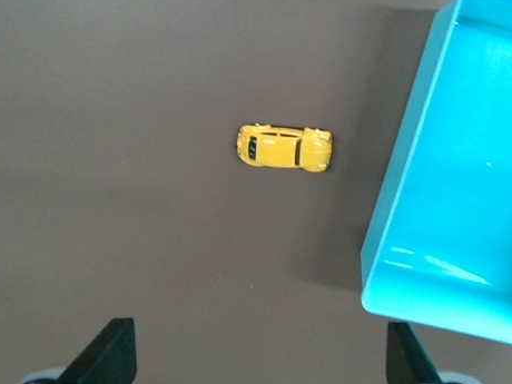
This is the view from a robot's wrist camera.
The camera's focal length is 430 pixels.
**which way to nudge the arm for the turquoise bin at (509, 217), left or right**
right

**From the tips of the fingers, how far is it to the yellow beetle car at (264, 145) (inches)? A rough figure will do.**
roughly 12 in

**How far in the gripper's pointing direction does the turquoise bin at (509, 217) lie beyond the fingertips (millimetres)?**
roughly 346 mm

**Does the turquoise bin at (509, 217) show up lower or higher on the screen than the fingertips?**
higher

